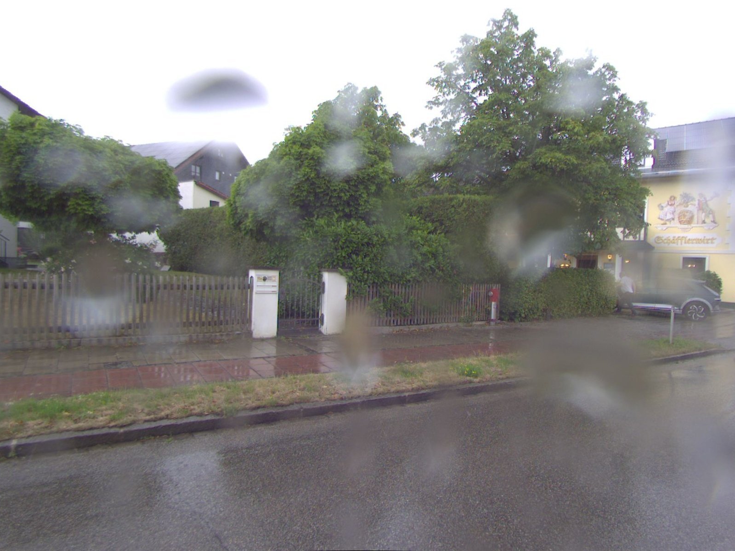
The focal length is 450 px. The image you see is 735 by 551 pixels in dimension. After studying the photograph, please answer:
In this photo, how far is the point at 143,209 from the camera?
10.6 meters

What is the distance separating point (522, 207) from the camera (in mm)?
12788

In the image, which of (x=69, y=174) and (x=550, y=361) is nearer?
(x=550, y=361)

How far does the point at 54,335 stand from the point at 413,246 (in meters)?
7.26

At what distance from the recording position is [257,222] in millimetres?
9727

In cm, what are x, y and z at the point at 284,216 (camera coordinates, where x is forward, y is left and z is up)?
(946, 175, 118)

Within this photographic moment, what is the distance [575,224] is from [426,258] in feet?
28.3

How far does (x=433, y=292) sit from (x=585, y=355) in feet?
13.1

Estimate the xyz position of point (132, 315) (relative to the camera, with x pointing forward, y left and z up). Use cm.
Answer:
(752, 393, -64)

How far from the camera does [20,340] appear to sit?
6648 millimetres

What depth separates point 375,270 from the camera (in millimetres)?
10094

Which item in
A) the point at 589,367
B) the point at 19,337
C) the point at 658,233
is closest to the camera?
the point at 19,337

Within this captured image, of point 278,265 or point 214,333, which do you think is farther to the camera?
point 278,265

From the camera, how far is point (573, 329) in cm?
1183

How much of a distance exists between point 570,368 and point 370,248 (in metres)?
4.53

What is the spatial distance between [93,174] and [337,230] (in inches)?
219

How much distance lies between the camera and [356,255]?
9700 millimetres

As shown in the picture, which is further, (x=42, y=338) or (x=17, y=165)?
(x=17, y=165)

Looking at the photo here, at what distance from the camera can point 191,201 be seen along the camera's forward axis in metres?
25.1

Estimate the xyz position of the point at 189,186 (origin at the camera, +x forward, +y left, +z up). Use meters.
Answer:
(25.09, 9.91, 4.77)

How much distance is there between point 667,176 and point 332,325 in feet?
76.4

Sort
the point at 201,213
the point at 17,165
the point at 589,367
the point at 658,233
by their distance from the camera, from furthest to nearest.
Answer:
the point at 658,233 → the point at 201,213 → the point at 17,165 → the point at 589,367

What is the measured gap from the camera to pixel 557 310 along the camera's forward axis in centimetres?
1487
